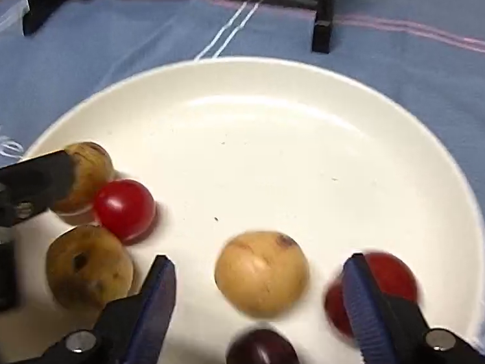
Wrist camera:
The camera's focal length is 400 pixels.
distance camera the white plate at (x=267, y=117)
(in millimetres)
about 261 mm
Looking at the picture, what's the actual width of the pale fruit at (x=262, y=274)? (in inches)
about 1.6 in
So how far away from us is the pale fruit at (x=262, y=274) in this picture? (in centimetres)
about 16.6 cm
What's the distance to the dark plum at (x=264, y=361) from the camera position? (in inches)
about 5.4 in
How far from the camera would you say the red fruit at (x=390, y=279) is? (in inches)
about 5.8 in
